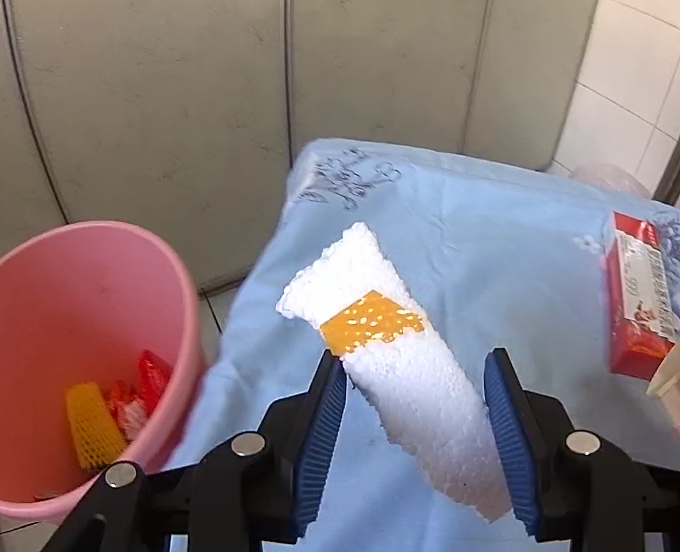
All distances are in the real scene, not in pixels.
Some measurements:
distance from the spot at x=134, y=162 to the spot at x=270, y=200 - 26.0cm
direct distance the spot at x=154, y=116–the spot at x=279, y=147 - 22.3cm
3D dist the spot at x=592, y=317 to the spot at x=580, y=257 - 5.6cm
